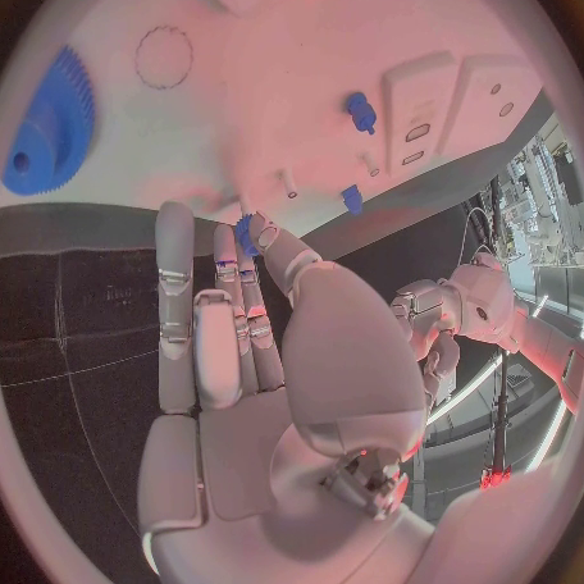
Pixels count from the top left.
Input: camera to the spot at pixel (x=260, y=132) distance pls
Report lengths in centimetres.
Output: 8.7 centimetres
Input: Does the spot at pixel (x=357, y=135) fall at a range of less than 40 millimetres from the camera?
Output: no
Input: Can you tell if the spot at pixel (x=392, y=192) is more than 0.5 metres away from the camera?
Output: no
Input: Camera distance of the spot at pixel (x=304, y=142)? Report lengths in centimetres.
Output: 10.5 centimetres
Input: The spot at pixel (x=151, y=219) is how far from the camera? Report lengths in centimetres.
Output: 11.2 centimetres
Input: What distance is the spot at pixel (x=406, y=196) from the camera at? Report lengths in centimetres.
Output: 25.5 centimetres
